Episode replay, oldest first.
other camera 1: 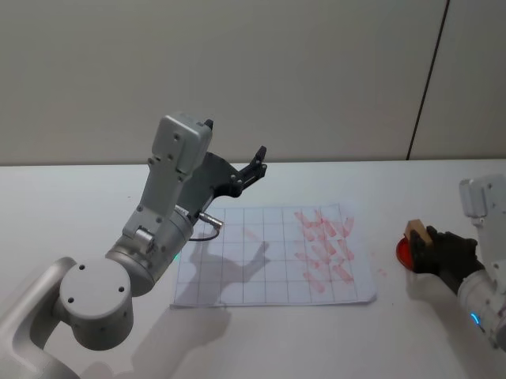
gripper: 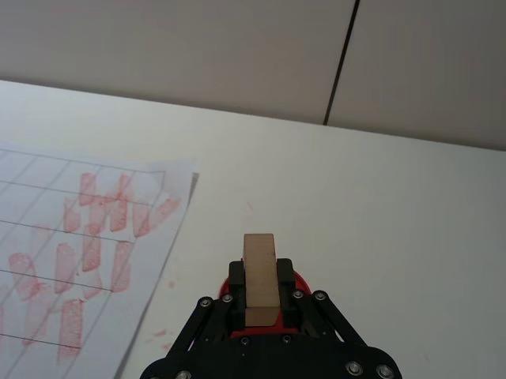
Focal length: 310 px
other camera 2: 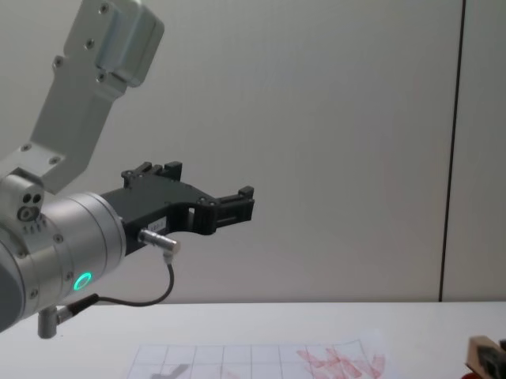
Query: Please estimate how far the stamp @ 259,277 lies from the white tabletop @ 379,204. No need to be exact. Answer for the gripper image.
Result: 0.19m.
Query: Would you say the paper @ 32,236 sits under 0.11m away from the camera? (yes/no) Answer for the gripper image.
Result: No.
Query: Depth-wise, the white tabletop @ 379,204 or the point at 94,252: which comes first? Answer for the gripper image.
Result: The point at 94,252.
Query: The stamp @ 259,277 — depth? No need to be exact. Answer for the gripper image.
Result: 0.16m.
